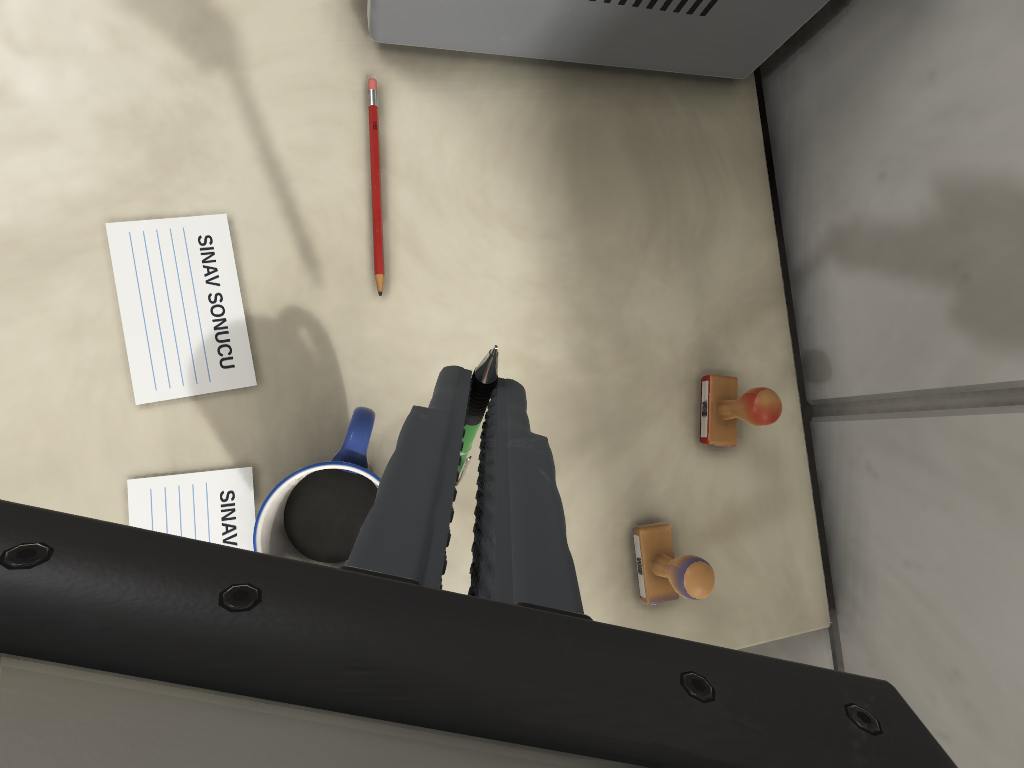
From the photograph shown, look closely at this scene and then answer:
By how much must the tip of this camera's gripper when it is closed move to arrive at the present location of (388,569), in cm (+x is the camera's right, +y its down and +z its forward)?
(-0.8, 2.4, -11.5)

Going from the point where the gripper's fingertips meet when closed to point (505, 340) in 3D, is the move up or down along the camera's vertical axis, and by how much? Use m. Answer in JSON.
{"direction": "up", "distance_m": 0.042}

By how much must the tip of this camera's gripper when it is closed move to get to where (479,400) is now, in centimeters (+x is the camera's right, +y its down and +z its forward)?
(0.1, -0.1, -0.3)

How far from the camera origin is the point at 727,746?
65 millimetres

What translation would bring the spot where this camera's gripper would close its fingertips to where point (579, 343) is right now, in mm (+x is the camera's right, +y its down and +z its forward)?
(71, -41, 263)

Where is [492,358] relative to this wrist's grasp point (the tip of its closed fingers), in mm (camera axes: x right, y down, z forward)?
(7, -15, -23)

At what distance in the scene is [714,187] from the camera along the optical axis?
526mm

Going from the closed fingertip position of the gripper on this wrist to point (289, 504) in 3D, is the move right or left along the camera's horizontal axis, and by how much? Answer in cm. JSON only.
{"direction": "left", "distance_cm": 14.3}

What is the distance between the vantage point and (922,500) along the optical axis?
0.444 metres

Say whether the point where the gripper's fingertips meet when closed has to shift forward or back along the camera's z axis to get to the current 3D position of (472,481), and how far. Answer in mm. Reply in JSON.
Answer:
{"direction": "forward", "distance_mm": 226}

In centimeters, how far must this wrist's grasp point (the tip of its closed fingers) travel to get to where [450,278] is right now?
25.7

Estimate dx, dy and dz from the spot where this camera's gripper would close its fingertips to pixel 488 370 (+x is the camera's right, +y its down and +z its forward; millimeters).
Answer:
(5, -11, -19)

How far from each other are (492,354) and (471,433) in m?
0.057

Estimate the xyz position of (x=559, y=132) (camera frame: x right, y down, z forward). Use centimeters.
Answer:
(4.2, -22.1, 48.6)

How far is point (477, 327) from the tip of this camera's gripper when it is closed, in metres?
0.246

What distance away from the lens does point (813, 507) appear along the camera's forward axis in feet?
1.707

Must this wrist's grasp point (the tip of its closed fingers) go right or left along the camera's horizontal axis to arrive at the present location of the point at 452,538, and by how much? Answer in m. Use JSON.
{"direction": "left", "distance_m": 0.033}

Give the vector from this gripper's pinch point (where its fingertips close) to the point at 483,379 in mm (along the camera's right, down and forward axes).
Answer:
(3, -8, -15)
